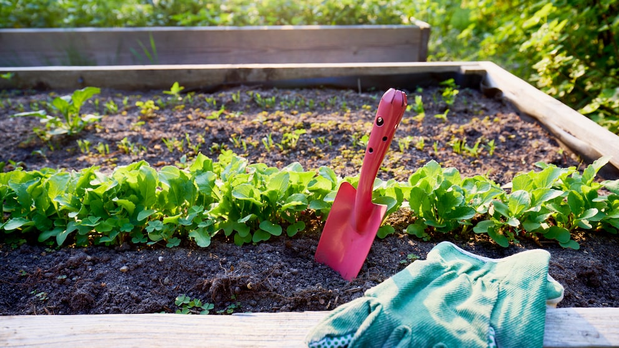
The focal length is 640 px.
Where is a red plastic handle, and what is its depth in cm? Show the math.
Position in the image: (379, 145)
Edges: (357, 215), (396, 90)
Apparent size = √((396 − 357)² + (215 − 90)²) = 131 px
Actual size ≈ 16.4 cm
Distance from the camera = focal length × actual size ÷ apparent size = 640 × 16.4 ÷ 131 = 80.1 cm
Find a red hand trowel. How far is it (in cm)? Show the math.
Position in the image: (357, 202)
Edges: (337, 269), (395, 90)
Apparent size = √((395 − 337)² + (269 − 90)²) = 188 px
Actual size ≈ 25.9 cm
Distance from the camera = focal length × actual size ÷ apparent size = 640 × 25.9 ÷ 188 = 88.2 cm
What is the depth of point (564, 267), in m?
0.867
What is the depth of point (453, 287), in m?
0.736
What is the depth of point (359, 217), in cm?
88.4
